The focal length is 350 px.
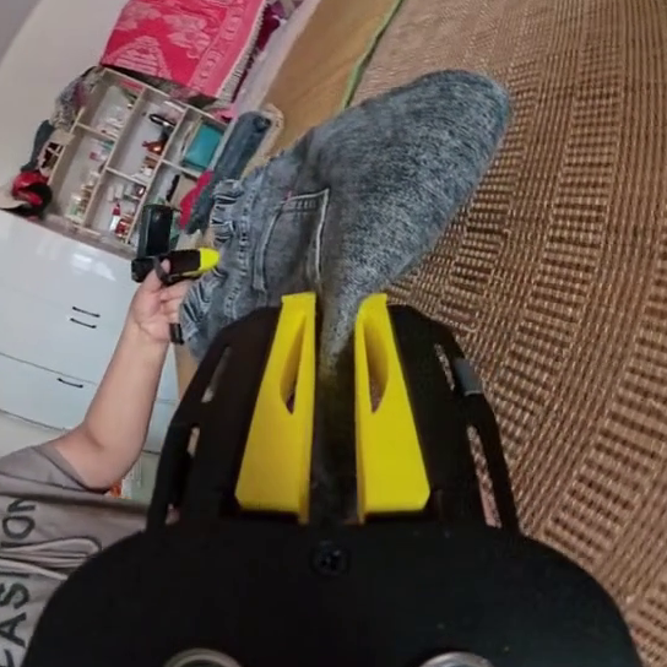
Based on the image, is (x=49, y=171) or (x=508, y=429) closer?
(x=508, y=429)

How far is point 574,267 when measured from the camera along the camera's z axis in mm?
217

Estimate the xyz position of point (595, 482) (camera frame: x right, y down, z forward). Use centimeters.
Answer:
(15.9, 9.6, 17.1)

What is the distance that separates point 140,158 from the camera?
2.872 m

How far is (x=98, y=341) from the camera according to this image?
8.731ft

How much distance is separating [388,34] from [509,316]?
717 mm

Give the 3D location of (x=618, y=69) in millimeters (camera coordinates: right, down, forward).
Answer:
(261, -233, 195)

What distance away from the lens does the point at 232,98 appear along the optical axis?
8.541ft

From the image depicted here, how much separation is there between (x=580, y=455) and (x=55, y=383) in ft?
11.547

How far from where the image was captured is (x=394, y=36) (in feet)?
1.860

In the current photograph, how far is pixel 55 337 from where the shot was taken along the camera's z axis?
244.6 cm

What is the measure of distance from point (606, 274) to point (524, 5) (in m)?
0.423

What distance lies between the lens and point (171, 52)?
2.226 meters

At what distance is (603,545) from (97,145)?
3.964m

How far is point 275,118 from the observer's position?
947mm

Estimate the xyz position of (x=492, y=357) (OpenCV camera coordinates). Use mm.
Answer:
(128, 21, 267)

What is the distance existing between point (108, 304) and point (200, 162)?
1582 mm

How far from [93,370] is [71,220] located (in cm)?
142.4

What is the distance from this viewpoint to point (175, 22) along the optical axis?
2104 millimetres

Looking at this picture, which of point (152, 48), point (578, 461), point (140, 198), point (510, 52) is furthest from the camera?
point (140, 198)

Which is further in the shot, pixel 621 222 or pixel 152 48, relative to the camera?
pixel 152 48

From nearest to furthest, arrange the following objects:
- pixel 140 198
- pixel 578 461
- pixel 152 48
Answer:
pixel 578 461 → pixel 152 48 → pixel 140 198

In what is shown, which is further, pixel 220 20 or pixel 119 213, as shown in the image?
pixel 119 213
